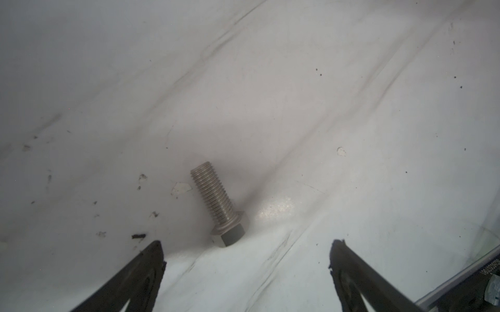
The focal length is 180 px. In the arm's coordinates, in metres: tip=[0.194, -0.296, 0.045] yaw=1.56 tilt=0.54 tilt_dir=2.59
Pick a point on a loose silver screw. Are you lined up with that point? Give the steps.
Loose silver screw: pixel (214, 199)
Going straight down, the gripper lands at: (239, 239)
Error right in the picture ≈ -0.014 m
Error up in the picture ≈ 0.022 m
Picture right, in the arm's axes = (cos(yaw), sin(yaw)) = (cos(1.56), sin(1.56)) = (0.011, 1.000)
Picture up, in the arm's axes = (-sin(yaw), cos(yaw)) = (-1.000, 0.011)
Move = error right * picture right + error up * picture up = -0.014 * (0.011, 1.000) + 0.022 * (-1.000, 0.011) = (-0.022, -0.014) m
Target = tip + move = (0.194, -0.296) + (-0.022, -0.014) = (0.172, -0.310) m
Length of the move = sqrt((-0.022)^2 + (-0.014)^2) = 0.026 m
Lined up (within 0.02 m)? 0.026 >= 0.02, so no
